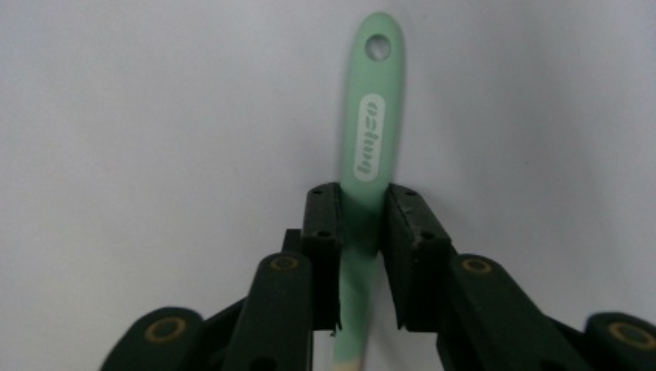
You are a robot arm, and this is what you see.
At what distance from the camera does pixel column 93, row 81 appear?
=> 103mm
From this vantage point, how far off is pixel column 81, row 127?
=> 107mm
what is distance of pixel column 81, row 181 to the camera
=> 111mm
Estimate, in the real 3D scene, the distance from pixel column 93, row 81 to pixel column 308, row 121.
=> 68mm
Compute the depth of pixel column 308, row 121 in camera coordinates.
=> 106mm
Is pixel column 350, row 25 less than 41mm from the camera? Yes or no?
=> no
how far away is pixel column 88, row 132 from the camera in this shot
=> 107mm
